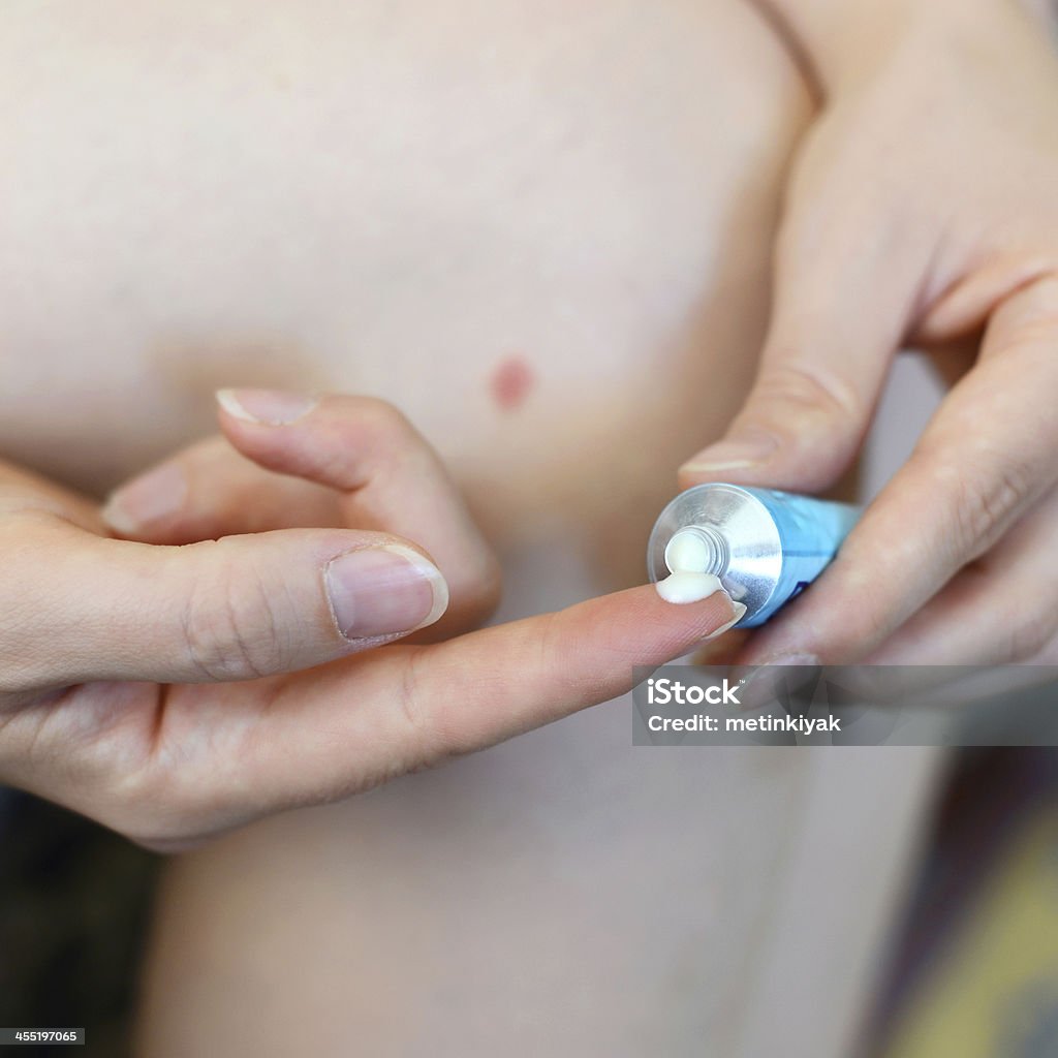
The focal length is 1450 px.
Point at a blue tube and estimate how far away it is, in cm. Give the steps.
Pixel: (753, 541)
Edge pixels: (652, 535), (838, 546)
Span in pixels = √((838 − 652)² + (546 − 535)²) = 186 px
True span ≈ 2.6 cm
Depth = focal length × true span / span in pixels = 1450 × 2.6 / 186 = 20.3 cm
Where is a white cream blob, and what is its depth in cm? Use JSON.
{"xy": [688, 586], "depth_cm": 18.9}
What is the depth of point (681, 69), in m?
0.254
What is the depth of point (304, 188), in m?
0.239
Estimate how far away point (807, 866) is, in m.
0.291
